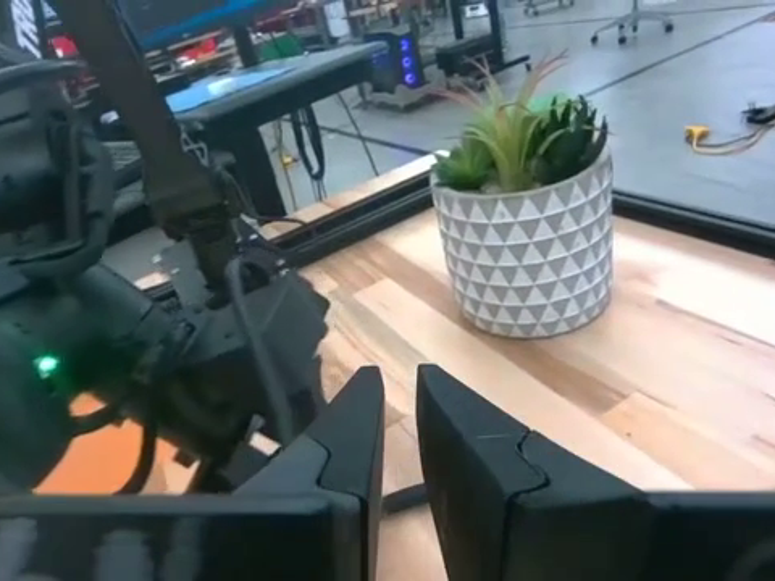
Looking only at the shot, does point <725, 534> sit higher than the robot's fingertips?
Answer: no
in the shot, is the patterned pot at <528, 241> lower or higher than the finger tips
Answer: higher
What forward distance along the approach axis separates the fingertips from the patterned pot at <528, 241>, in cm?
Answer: 26 centimetres
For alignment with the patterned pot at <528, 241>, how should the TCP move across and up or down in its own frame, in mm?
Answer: 115 millimetres right / 40 millimetres down
